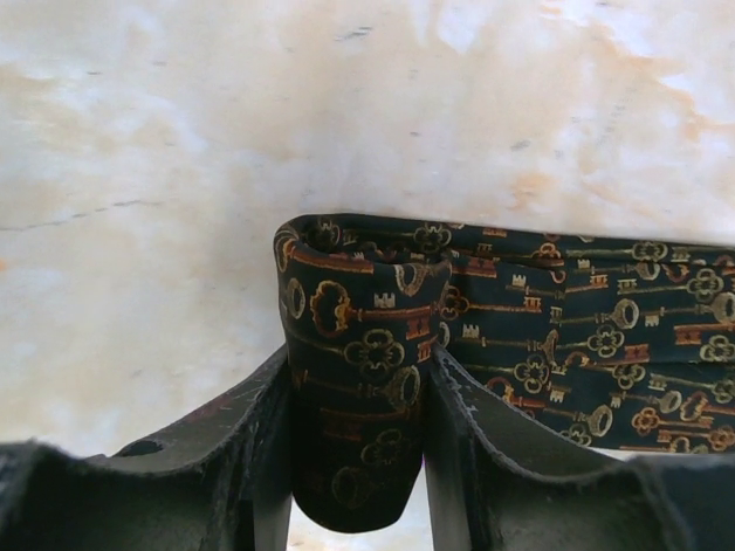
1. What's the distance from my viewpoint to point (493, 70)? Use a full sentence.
The camera's distance to point (493, 70) comes out to 0.155 metres.
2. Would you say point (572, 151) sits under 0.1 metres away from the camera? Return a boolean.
False
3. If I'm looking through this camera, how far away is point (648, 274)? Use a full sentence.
As far as I can tell, point (648, 274) is 0.170 metres from the camera.
